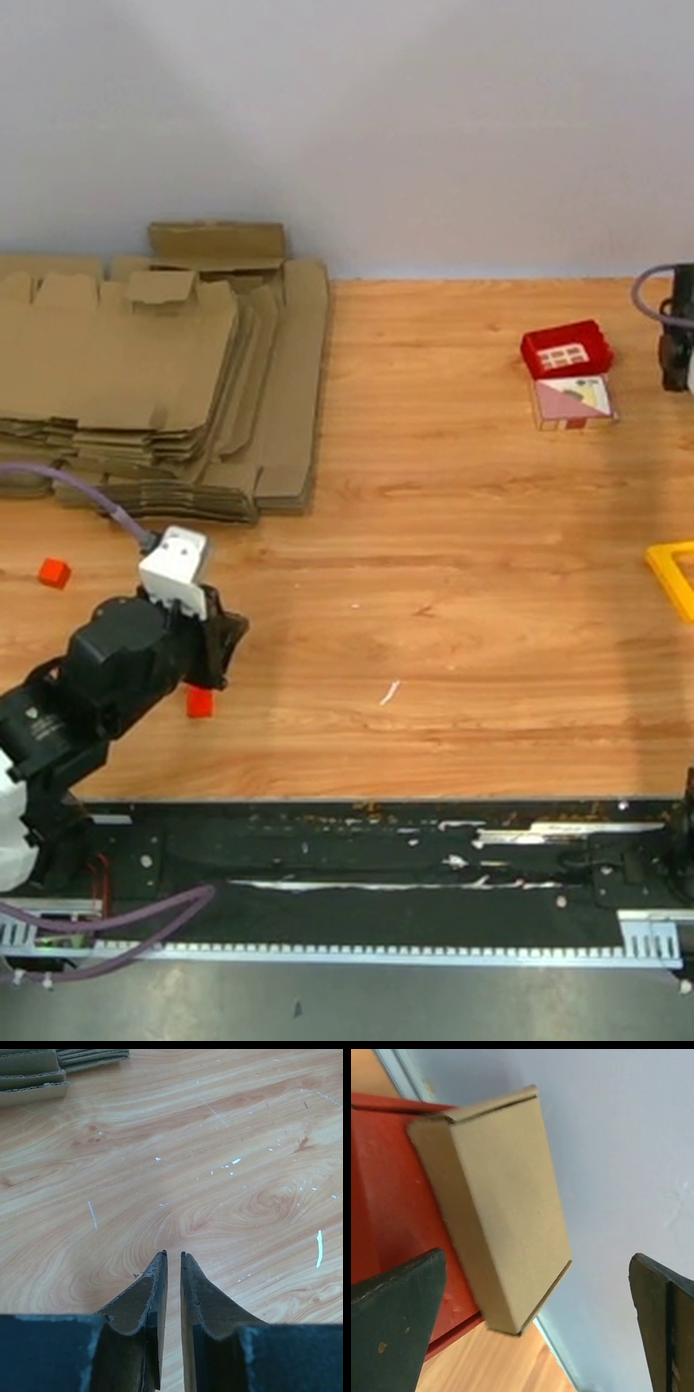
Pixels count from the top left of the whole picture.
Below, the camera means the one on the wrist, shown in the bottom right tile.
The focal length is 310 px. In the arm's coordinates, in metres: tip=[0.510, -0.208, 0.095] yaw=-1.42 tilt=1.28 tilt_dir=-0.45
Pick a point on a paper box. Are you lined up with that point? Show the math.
Paper box: at (495, 1206)
Going straight down, the gripper lands at: (493, 1253)
Offset right in the image ≈ 0.000 m
Offset up in the image ≈ 0.024 m
Image right, in the arm's axes = (cos(yaw), sin(yaw)) = (cos(-1.42), sin(-1.42)) = (0.150, -0.989)
Image up, in the arm's axes = (-sin(yaw), cos(yaw)) = (0.989, 0.150)
Move = offset right × image right + offset up × image up = 0.000 × (0.150, -0.989) + 0.024 × (0.989, 0.150) = (0.024, 0.004) m
Goal = tip + move = (0.510, -0.208) + (0.024, 0.004) = (0.534, -0.204) m
Distance to move = √(0.024² + 0.004²) = 0.024 m
Lined up (within 0.02 m)? 0.024 ≥ 0.02, so no
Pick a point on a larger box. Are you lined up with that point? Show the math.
Larger box: at (363, 1185)
Going straight down, the gripper lands at: (493, 1253)
Offset right in the image ≈ -0.056 m
Offset up in the image ≈ 0.032 m
Image right, in the arm's axes = (cos(yaw), sin(yaw)) = (cos(-1.42), sin(-1.42)) = (0.150, -0.989)
Image up, in the arm's axes = (-sin(yaw), cos(yaw)) = (0.989, 0.150)
Move = offset right × image right + offset up × image up = -0.056 × (0.150, -0.989) + 0.032 × (0.989, 0.150) = (0.023, 0.060) m
Goal = tip + move = (0.510, -0.208) + (0.023, 0.060) = (0.533, -0.148) m
Distance to move = √(0.023² + 0.060²) = 0.064 m
Lined up (within 0.02 m)? 0.064 ≥ 0.02, so no
